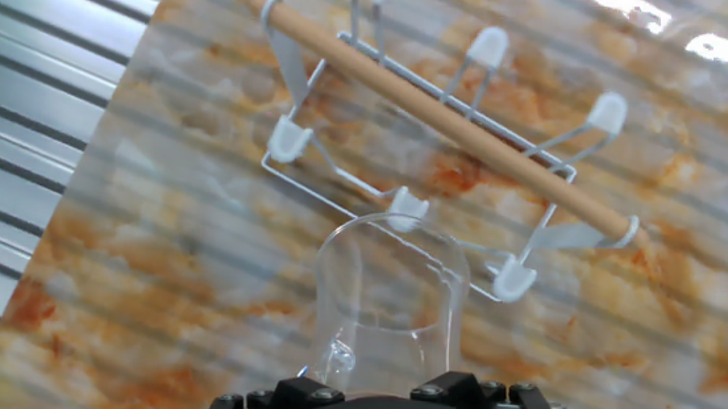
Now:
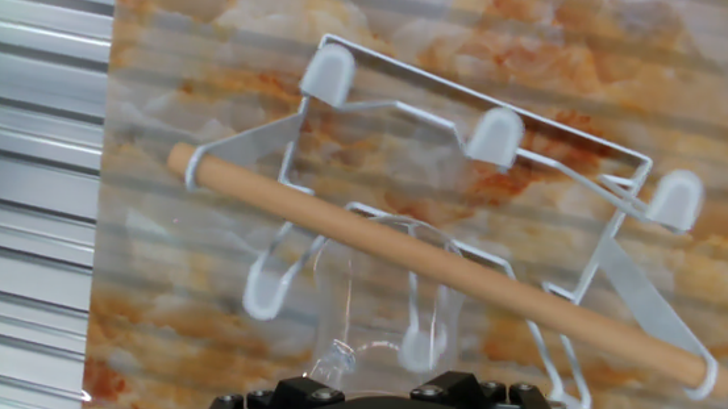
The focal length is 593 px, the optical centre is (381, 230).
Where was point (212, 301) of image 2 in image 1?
[174, 239]
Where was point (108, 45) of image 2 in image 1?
[155, 3]
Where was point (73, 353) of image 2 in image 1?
[6, 268]
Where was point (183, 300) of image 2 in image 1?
[146, 233]
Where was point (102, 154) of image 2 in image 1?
[116, 87]
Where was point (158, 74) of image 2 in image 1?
[192, 33]
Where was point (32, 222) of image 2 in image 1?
[22, 133]
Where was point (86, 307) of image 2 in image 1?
[43, 224]
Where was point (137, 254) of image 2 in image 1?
[116, 181]
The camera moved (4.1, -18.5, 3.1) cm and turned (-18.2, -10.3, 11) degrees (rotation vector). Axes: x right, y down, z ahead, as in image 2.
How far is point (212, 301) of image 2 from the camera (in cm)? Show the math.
In image 1: (174, 239)
Lens distortion: small
Corrected for the turn = (174, 239) rotated by (18.2, 10.3, -11) degrees = (270, 80)
Parallax in y = 80 − 301 = -221 px
Pixels from centre = 80 − 230 = -150 px
Depth = (focal length × move down − pixels from centre × move ahead) / parallax = (593 × (-18.5) − (-150) × 3.1) / (-221) = (-10970.5 − (-465)) / (-221) = -10505.5 / (-221) = 47.5 cm
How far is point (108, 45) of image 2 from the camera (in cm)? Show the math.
In image 1: (155, 3)
Lens distortion: small
Corrected for the turn = (155, 3) rotated by (18.2, 10.3, -11) degrees = (180, -180)
Parallax in y = -180 − 45 = -225 px
Pixels from centre = -180 − 230 = -410 px
Depth = (focal length × move down − pixels from centre × move ahead) / parallax = (593 × (-18.5) − (-410) × 3.1) / (-225) = (-10970.5 − (-1271)) / (-225) = -9699.5 / (-225) = 43.1 cm
